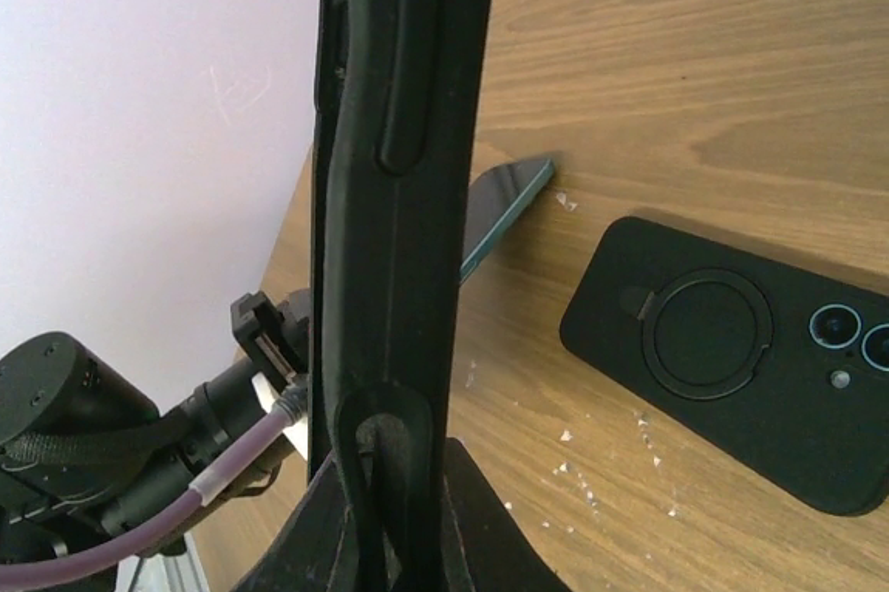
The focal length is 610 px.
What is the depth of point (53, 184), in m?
0.68
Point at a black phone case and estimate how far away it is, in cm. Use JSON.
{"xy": [694, 320], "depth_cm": 25.4}
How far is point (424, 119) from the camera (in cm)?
4.9
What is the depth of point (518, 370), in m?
0.34
